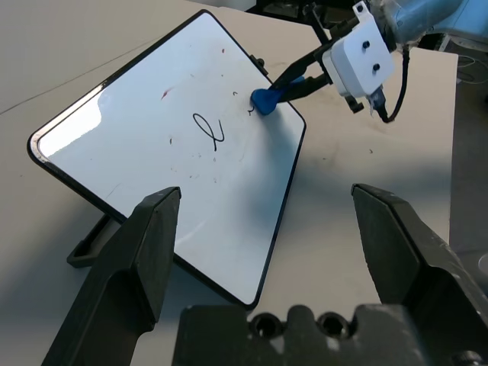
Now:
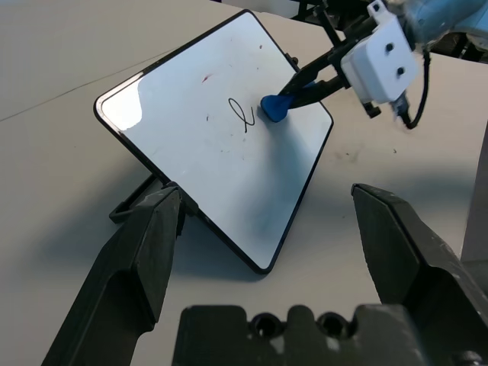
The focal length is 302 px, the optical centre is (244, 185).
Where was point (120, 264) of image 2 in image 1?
on the gripper
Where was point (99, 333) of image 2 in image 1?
on the gripper
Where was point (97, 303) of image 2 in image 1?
on the gripper
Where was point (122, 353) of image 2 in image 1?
on the gripper
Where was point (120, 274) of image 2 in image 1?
on the gripper
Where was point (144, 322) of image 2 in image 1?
on the gripper
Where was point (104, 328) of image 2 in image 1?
on the gripper
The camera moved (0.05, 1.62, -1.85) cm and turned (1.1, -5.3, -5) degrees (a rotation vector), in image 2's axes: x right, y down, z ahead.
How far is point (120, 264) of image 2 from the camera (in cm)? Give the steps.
Match in image 1: it moves with the camera, so can't triangulate
Depth by eye ≈ 7.7 cm
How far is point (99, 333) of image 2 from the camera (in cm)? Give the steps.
Match in image 1: it moves with the camera, so can't triangulate
Depth by eye ≈ 6.7 cm
